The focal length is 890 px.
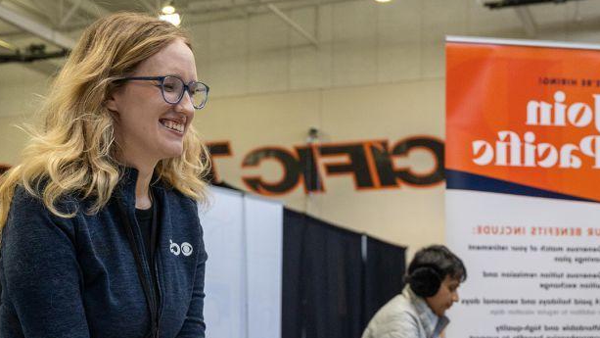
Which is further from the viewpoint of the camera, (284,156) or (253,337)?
(284,156)

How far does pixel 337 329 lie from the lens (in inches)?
312

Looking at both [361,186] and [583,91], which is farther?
[361,186]

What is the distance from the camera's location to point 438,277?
136 inches

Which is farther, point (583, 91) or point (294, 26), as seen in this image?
point (294, 26)

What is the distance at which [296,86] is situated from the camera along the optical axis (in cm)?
1396

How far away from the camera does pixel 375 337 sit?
341 cm

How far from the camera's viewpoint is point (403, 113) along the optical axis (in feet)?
43.0

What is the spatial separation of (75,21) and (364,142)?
4.74 m

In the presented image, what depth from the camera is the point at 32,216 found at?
1.24 m

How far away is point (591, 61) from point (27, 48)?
10.4 m

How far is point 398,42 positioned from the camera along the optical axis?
44.0ft

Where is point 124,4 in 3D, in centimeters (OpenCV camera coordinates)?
(-262, -246, 1384)

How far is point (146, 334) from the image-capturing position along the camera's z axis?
51.9 inches

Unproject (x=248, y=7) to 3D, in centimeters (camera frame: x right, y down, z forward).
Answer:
(-71, -226, 1277)

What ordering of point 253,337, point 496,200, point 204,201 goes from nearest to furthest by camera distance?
point 204,201, point 496,200, point 253,337

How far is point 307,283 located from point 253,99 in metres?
7.15

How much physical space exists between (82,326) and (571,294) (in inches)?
117

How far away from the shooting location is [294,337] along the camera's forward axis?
6.87m

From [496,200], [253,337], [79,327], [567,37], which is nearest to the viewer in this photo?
[79,327]

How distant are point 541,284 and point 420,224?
9.01m

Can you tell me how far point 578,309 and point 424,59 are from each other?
966 cm

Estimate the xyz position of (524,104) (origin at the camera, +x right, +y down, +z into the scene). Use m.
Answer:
(0.98, -0.28, 3.83)
